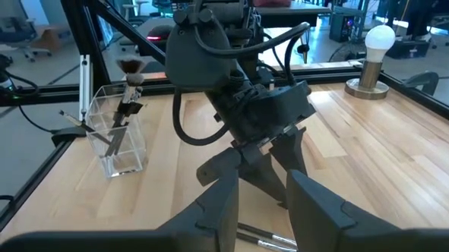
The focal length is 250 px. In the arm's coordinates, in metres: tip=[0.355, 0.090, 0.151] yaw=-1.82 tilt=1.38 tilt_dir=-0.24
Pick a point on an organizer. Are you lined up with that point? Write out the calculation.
Organizer: at (115, 140)
Spot straight below the gripper: below the picture
Offset right in the picture ≈ -0.197 m
Offset up in the picture ≈ 0.221 m
Picture right, in the arm's axes = (cos(yaw), sin(yaw)) = (cos(-1.82), sin(-1.82)) = (-0.247, -0.969)
Picture up, in the arm's axes = (-sin(yaw), cos(yaw)) = (0.969, -0.247)
Move = offset right * picture right + offset up * picture up = -0.197 * (-0.247, -0.969) + 0.221 * (0.969, -0.247) = (0.263, 0.136) m
Target = tip + move = (0.355, 0.090) + (0.263, 0.136) = (0.618, 0.226) m
Length of the move = sqrt(0.263^2 + 0.136^2) = 0.296 m
Lined up (within 0.02 m)? 0.296 >= 0.02, so no
